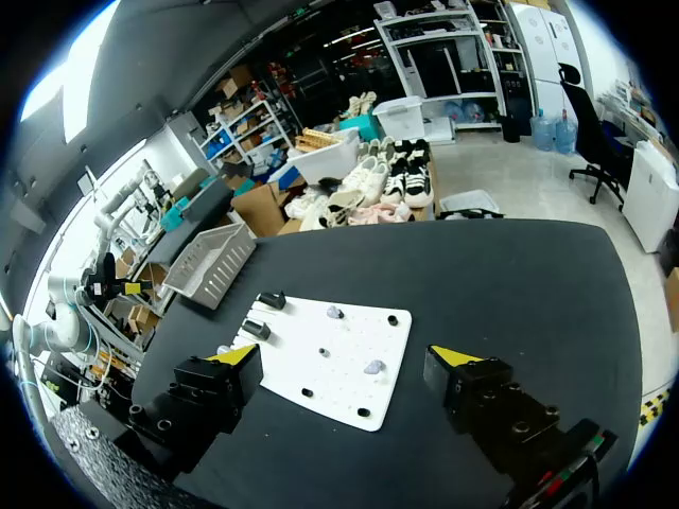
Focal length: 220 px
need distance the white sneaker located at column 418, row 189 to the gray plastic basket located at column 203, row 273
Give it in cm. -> 83.3 centimetres
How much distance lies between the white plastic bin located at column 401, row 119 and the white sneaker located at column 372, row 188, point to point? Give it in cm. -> 59.3 centimetres
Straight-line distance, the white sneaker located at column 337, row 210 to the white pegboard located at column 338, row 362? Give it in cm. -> 66.1 centimetres
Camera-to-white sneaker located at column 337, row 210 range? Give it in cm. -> 83.8 centimetres
